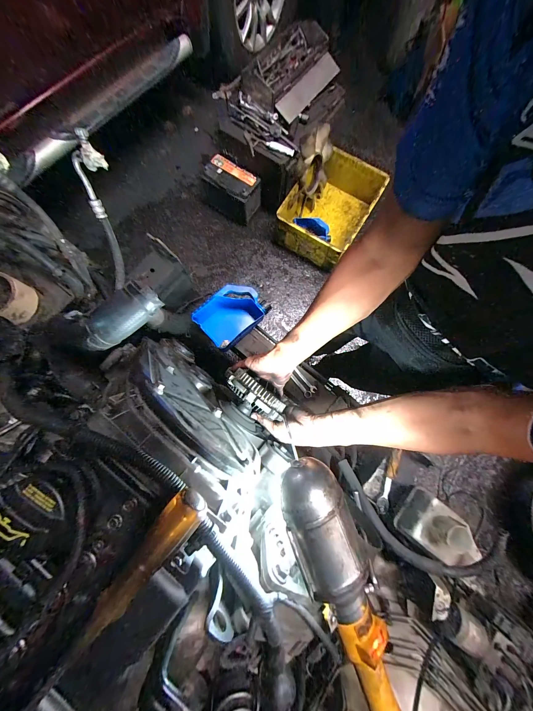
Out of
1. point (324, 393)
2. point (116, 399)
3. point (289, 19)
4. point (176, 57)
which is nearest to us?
point (116, 399)

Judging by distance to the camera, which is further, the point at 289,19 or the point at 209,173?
the point at 289,19

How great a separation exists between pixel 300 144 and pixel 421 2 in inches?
35.45

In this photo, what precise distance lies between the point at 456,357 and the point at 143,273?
78.8 centimetres

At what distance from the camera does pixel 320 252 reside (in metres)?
1.291

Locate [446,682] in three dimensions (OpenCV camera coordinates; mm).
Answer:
(346, 627, 469)

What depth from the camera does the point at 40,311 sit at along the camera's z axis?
49.2cm

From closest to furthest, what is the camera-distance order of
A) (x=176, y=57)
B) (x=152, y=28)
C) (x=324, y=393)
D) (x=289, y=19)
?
(x=324, y=393) < (x=152, y=28) < (x=176, y=57) < (x=289, y=19)

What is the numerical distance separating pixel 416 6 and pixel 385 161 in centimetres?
59.6

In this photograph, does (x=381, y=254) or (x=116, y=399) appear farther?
(x=381, y=254)

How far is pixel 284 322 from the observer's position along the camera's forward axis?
134.7 centimetres

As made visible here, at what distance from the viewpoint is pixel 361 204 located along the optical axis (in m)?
1.468

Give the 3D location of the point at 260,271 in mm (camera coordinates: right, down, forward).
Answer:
(-34, -481, 1398)

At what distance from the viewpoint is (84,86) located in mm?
1062

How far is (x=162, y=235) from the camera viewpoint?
1.371 meters

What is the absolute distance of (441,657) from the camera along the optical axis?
492mm

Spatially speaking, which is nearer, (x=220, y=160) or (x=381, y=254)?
(x=381, y=254)

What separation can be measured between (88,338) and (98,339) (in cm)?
1.0

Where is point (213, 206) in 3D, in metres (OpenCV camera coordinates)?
(-0.299, -0.844, 1.383)

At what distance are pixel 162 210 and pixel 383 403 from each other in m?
1.518

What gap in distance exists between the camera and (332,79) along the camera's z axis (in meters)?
1.272

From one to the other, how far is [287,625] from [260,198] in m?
1.555

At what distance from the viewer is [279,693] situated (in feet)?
0.828
